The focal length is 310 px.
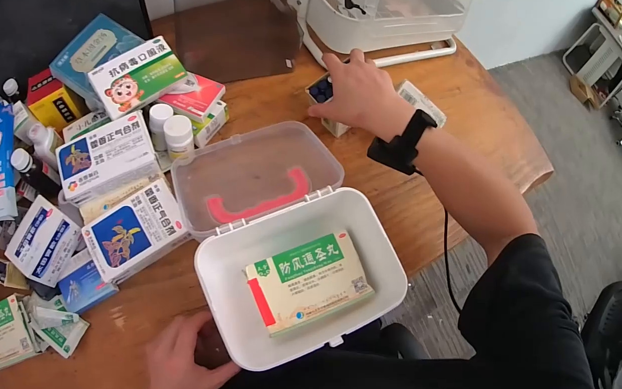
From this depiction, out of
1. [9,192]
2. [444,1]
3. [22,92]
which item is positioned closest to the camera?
[9,192]

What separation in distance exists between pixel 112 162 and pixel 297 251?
281 millimetres

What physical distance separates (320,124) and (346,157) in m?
0.072

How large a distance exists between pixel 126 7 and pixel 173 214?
0.428m

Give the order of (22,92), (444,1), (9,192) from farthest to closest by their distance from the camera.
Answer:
1. (444,1)
2. (22,92)
3. (9,192)

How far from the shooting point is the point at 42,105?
0.357 metres

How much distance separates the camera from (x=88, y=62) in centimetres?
36.8

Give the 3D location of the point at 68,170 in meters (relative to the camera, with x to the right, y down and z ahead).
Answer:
(-0.335, -0.027, 0.329)

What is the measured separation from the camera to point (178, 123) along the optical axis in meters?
0.402

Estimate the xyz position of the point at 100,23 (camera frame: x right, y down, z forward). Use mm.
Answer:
(-356, -290, 376)

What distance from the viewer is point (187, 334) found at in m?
0.312

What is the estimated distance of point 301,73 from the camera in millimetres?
567

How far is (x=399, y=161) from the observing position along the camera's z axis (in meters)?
0.386

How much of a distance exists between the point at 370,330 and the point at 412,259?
0.203 meters

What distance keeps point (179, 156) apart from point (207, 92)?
0.380ft

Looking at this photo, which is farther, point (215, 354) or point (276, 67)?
point (276, 67)

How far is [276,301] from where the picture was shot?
0.371 metres

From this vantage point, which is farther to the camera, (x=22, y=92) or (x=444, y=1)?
(x=444, y=1)

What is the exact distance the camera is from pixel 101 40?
0.380 metres

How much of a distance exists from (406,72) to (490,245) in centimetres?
46.4

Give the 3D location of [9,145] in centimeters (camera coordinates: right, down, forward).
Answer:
(-44.4, -6.2, 28.6)

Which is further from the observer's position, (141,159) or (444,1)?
(444,1)

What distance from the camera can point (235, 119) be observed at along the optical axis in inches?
19.93
